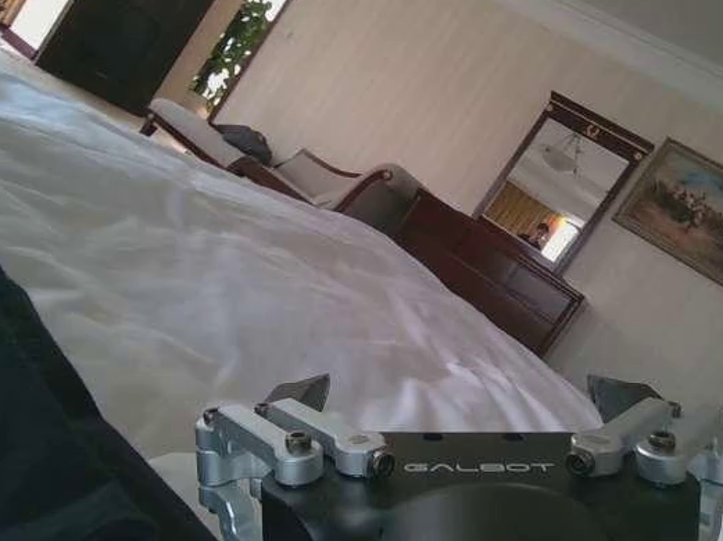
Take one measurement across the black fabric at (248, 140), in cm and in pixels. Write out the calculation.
Physical size ~ 39.0 cm
Edge pixels: (222, 125), (271, 154)
Size in the image = sqrt((271 - 222)**2 + (154 - 125)**2) = 57 px
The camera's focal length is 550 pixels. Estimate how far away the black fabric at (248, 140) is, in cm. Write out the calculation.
Distance = focal length * physical size / size in the image = 550 * 39.0 / 57 = 376.3 cm
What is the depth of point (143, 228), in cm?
50.9
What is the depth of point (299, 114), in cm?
419.2
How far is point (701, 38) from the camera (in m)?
3.07
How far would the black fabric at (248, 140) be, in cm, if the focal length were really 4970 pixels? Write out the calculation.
Distance = focal length * physical size / size in the image = 4970 * 39.0 / 57 = 3400.5 cm
